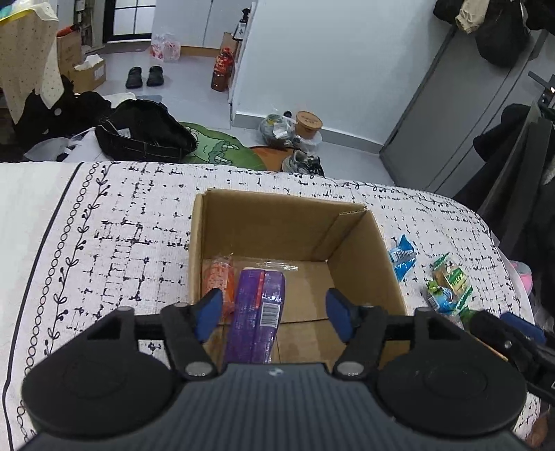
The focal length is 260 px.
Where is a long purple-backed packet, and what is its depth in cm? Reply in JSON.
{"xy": [272, 299], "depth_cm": 21.9}
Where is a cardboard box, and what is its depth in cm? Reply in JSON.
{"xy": [334, 243], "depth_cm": 26.5}
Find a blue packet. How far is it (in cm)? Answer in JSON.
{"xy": [403, 257], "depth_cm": 30.5}
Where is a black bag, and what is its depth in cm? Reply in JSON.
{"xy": [139, 130], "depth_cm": 74.4}
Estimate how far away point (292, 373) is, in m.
0.057
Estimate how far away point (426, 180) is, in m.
1.123
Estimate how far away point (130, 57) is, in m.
1.608
